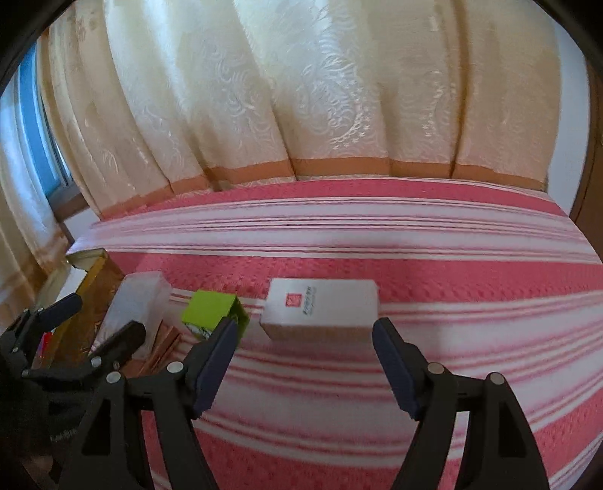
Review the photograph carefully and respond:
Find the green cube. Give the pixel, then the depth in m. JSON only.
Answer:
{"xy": [211, 309], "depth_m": 0.152}

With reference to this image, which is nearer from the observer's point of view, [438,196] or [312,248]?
[312,248]

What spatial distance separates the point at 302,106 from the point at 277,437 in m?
0.363

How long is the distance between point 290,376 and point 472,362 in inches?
5.05

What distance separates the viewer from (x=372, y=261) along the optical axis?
0.675 ft

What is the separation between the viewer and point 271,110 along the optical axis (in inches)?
11.03

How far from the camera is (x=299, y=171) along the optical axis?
1.165 feet

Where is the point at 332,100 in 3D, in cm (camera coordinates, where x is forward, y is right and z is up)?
(25.9, 3.8, 21.7)

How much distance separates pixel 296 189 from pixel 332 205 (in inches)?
2.97

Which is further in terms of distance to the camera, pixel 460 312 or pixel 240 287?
pixel 240 287

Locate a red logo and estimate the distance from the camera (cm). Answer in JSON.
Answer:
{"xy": [293, 300], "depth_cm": 15.5}

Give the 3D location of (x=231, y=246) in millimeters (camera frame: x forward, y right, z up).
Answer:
(255, -82, 15)

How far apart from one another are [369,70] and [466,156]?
0.649ft

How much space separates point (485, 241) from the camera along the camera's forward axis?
198 mm

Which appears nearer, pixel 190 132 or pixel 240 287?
pixel 240 287

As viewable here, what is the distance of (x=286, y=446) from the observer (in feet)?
0.343

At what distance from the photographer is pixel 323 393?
0.420 feet

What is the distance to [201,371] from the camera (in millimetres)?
71

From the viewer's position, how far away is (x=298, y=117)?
29.0 centimetres
